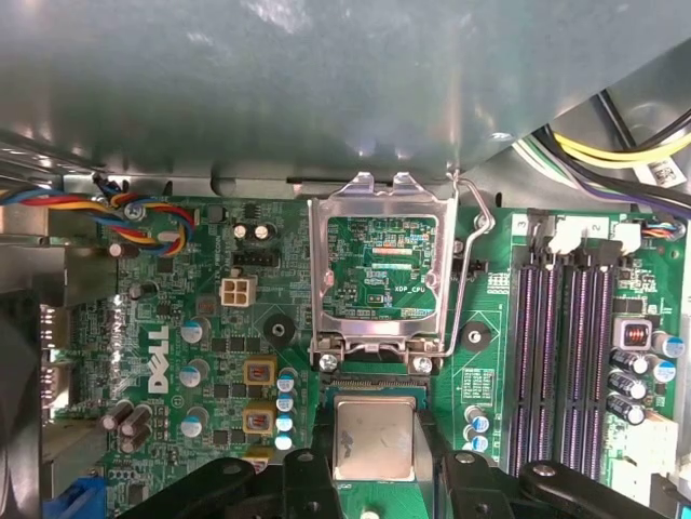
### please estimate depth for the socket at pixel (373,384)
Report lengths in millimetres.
159 mm.

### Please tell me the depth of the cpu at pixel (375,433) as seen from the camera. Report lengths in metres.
0.16 m.

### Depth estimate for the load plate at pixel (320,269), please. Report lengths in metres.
0.15 m.

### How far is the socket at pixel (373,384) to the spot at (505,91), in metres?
0.12 m.

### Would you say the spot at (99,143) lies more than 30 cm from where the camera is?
Nope.

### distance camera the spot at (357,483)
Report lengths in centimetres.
16 cm.

